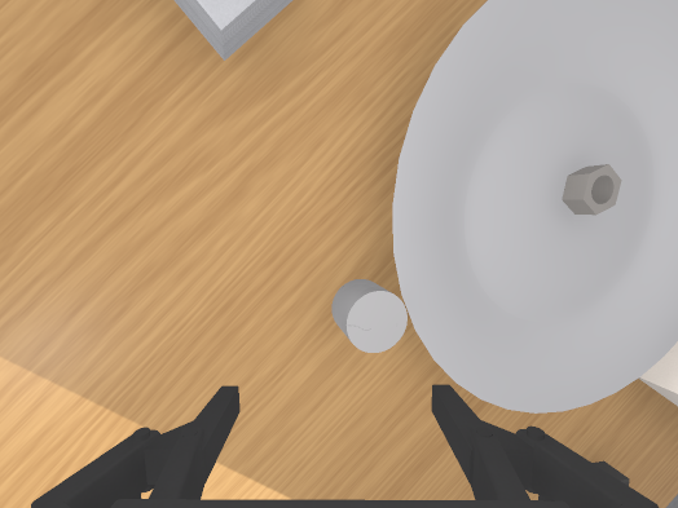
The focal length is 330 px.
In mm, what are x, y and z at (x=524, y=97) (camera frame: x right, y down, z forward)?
(104, -87, 194)

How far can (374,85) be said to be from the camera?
17.2cm

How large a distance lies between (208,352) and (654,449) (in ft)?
1.236

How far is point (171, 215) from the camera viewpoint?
0.152 metres

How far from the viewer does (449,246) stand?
189 millimetres

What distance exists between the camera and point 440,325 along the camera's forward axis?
0.184 m

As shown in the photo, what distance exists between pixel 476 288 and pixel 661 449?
0.852 feet

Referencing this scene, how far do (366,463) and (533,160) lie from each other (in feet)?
0.698

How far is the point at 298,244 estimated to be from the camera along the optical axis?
17.2 cm

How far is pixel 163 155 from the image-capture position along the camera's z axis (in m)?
0.148

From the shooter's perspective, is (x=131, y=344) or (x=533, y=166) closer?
(x=131, y=344)

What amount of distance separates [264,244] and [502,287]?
0.490 ft

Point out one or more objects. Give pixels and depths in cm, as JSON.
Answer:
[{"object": "plate", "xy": [510, 157], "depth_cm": 19.7}, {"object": "nut", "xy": [601, 191], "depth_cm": 21.2}, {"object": "cap", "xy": [369, 316], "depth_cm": 16.0}]

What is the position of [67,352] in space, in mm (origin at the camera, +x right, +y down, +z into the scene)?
(-129, 47, 147)

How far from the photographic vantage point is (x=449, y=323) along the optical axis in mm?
188

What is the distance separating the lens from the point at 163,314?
157mm

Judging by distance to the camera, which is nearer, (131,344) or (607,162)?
(131,344)
